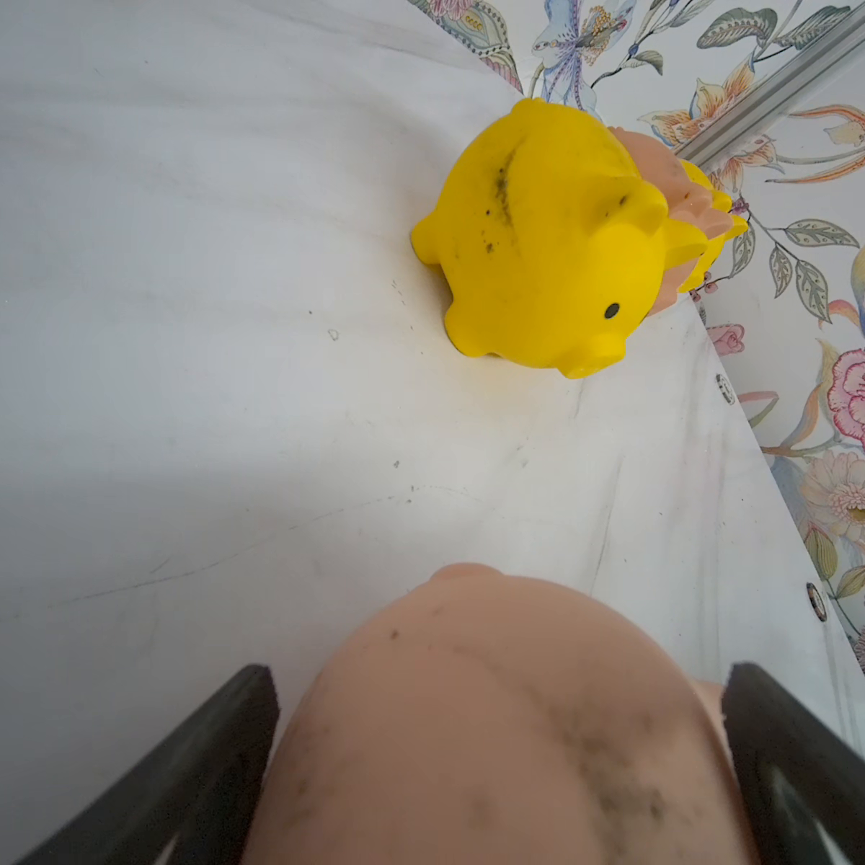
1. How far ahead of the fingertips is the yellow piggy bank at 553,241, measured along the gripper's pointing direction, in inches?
5.3 in
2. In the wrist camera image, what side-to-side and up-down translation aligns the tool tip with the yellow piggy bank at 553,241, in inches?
0.8 in to the right and 2.4 in up
